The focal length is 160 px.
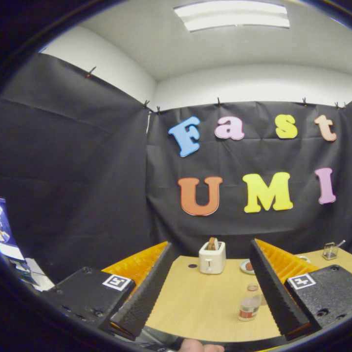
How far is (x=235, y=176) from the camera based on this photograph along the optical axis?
1.066 metres

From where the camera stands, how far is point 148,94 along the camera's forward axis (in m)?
2.011

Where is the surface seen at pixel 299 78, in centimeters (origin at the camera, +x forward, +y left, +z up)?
(125.9, -152.1, 157.7)

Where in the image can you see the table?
[196,305]

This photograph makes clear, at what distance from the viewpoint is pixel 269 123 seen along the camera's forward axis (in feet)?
3.517

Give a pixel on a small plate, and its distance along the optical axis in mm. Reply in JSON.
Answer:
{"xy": [247, 266], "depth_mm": 674}

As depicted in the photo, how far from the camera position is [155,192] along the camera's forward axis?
1178mm

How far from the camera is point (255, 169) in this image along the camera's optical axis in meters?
1.030

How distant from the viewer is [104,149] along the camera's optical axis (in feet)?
3.227

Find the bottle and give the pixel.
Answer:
(250,303)

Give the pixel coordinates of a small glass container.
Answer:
[330, 250]

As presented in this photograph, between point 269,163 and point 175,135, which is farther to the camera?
point 175,135

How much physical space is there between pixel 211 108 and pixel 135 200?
1.059 meters

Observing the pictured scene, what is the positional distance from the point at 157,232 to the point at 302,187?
114.0 centimetres

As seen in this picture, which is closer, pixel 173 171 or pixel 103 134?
pixel 103 134

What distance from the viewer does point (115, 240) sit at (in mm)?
902

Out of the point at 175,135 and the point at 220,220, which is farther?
the point at 175,135

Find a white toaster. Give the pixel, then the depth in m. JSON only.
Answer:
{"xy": [212, 257], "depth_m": 0.697}

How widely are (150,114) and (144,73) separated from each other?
4.122 ft

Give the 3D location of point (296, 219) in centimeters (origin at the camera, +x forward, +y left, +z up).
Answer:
(83.7, -80.9, -34.9)

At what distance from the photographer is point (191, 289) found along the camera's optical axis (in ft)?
1.872

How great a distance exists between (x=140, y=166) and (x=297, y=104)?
151.9 cm
